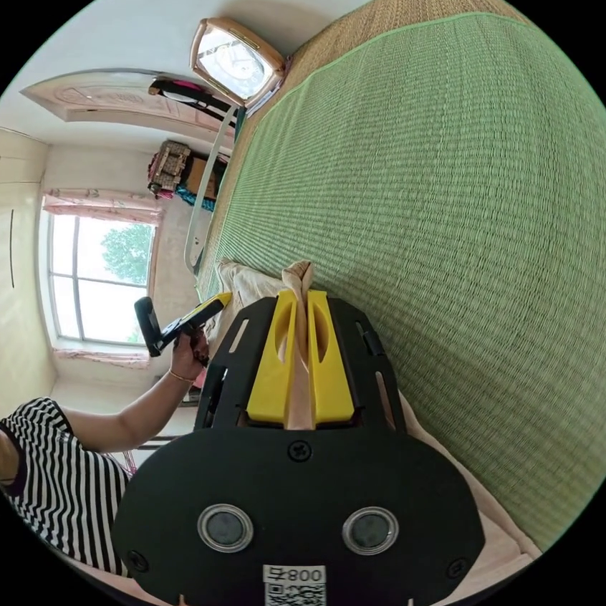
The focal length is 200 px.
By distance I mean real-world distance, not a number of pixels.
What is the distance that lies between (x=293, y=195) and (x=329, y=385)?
0.984 ft

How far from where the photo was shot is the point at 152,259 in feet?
8.796

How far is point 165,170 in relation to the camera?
1612mm

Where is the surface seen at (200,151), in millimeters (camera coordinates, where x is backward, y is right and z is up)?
(-1786, -1207, 1774)

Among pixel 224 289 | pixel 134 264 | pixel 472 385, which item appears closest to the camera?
pixel 472 385

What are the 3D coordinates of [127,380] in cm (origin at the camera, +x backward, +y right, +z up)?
(-297.5, -350.6, -159.4)

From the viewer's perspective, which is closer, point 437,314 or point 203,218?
point 437,314

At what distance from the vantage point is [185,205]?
2.605 m

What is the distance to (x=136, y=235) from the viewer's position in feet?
8.042

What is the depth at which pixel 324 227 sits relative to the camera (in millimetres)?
228

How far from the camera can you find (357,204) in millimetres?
190

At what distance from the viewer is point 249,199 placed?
46.7 cm

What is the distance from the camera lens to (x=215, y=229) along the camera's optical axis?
0.781 meters

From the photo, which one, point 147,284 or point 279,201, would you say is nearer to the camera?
point 279,201

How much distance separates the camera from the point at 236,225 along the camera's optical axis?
1.734 ft

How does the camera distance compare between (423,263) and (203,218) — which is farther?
(203,218)

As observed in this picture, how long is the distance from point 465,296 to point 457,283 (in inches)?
0.42

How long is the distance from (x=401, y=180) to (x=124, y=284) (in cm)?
408.1

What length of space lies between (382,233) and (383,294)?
0.053 meters

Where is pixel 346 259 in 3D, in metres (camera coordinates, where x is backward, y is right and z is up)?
(-0.199, 0.044, 0.043)

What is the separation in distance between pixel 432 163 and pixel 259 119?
0.740 metres

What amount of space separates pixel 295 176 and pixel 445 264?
0.275 metres

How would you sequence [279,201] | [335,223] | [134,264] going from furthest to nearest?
[134,264]
[279,201]
[335,223]
